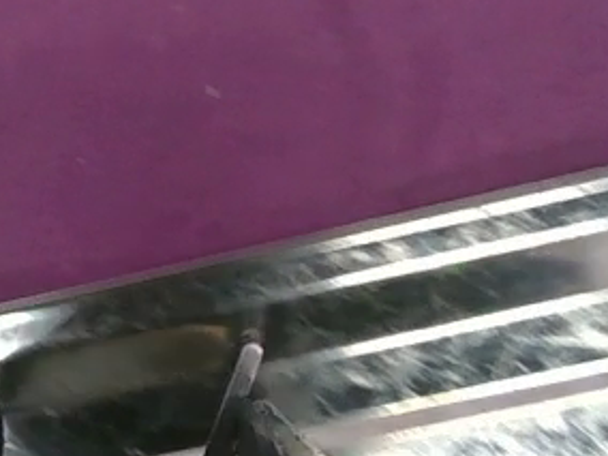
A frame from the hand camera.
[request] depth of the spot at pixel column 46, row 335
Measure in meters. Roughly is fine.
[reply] Estimated at 0.15 m.
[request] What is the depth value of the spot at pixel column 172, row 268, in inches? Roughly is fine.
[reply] 6 in or so.
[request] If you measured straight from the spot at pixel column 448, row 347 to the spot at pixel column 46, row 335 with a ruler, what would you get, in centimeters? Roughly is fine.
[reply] Somewhere around 7 cm.
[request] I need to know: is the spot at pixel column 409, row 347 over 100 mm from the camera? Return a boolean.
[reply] True
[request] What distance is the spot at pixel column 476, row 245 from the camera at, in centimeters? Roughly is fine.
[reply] That's 15 cm.
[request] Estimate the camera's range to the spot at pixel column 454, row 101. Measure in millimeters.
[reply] Maybe 149 mm.
